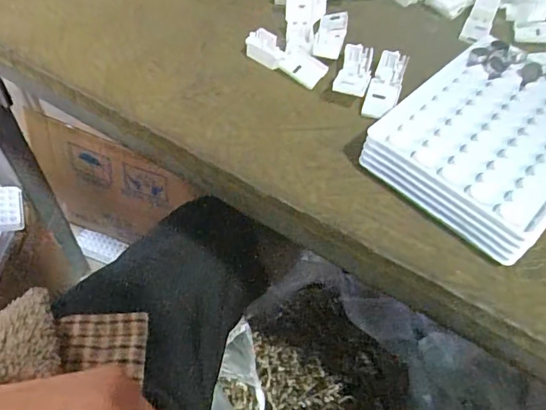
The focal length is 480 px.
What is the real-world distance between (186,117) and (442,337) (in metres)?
0.59

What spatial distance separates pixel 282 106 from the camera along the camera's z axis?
0.990ft

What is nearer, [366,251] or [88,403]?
[88,403]

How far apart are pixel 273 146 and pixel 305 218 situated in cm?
5.4

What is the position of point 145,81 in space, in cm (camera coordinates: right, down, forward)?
(-8.5, -8.2, 31.7)

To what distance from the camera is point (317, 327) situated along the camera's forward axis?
878 mm

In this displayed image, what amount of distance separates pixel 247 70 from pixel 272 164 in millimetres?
80

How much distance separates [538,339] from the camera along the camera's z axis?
0.721 ft

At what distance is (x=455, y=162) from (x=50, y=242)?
29.85 inches

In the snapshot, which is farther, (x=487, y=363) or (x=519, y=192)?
(x=487, y=363)

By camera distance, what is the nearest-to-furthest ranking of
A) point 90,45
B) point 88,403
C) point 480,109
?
point 88,403 → point 480,109 → point 90,45

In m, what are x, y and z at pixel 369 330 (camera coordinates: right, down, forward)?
(0.150, 0.195, 0.741)

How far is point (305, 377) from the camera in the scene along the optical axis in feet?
2.42

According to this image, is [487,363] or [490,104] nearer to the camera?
[490,104]

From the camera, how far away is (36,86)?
44.3 cm

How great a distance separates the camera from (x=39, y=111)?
0.82 metres

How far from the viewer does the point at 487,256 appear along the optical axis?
23.8 cm

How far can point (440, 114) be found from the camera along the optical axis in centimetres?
26.8

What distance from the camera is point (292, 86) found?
31.1 cm

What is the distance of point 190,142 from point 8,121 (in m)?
0.49

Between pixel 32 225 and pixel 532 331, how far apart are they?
743mm

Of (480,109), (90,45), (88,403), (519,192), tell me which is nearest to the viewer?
(88,403)

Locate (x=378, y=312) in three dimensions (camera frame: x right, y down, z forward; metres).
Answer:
(0.161, 0.165, 0.731)
